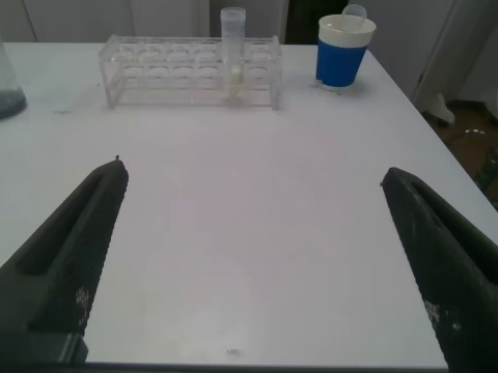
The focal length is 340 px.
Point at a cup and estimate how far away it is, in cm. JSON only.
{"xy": [343, 45], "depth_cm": 45.9}
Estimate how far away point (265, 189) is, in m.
0.353
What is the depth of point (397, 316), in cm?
25.4
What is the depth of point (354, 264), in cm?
28.7
